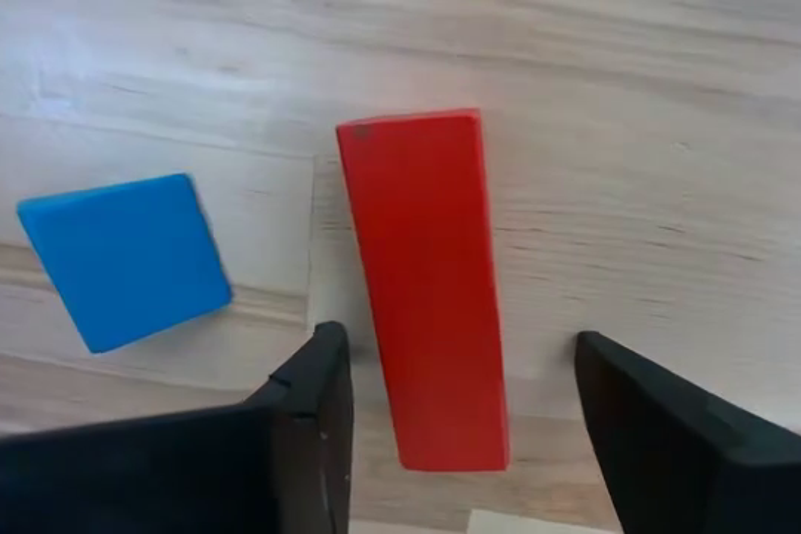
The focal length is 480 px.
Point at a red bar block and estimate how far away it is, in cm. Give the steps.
Position in the image: (424, 285)
Endpoints: (371, 300), (496, 288)
Span in pixels = √((496 − 371)² + (300 − 288)²) = 126 px
True span ≈ 2.3 cm
Depth = focal length × true span ÷ span in pixels = 480 × 2.3 ÷ 126 = 8.8 cm
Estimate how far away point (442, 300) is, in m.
0.089
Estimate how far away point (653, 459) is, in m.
0.071
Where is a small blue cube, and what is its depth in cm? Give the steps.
Position in the image: (126, 260)
Endpoints: (101, 187), (156, 333)
Span in pixels = √((156 − 101)² + (333 − 187)²) = 156 px
True span ≈ 3.0 cm
Depth = focal length × true span ÷ span in pixels = 480 × 3.0 ÷ 156 = 9.2 cm
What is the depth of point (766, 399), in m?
0.106
